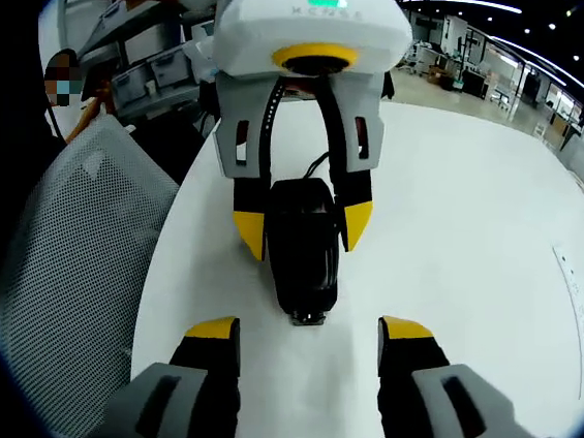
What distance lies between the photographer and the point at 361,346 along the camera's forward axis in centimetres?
14.5

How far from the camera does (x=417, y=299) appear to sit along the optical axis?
0.162m

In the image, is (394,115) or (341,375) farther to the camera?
(394,115)

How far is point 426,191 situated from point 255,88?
0.792ft

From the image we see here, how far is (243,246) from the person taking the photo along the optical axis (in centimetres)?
21.7

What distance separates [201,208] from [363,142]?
0.209 meters

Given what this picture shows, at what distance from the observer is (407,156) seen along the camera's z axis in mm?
293

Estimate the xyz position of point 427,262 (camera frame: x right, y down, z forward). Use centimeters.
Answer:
(13.3, 4.4, 18.3)

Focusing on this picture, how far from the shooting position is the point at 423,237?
20.2cm

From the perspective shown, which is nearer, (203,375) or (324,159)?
(203,375)

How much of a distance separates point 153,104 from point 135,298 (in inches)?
44.34

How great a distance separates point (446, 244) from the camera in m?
0.192

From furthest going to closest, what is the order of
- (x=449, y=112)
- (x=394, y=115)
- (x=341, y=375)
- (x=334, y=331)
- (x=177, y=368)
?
(x=449, y=112) > (x=394, y=115) > (x=334, y=331) > (x=341, y=375) > (x=177, y=368)

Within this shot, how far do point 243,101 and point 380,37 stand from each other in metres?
0.083

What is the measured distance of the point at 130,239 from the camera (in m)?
0.214

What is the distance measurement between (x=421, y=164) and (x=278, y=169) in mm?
211

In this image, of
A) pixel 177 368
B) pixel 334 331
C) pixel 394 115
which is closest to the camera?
pixel 177 368

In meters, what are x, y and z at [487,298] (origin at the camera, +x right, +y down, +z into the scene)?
(0.196, 0.083, 0.144)

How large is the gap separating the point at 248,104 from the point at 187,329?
0.610ft

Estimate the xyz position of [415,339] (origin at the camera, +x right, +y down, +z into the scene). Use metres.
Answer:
(0.052, 0.053, 0.073)

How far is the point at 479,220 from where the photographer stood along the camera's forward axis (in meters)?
0.205

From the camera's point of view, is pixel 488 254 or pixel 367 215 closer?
pixel 367 215

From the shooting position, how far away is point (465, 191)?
0.780 ft
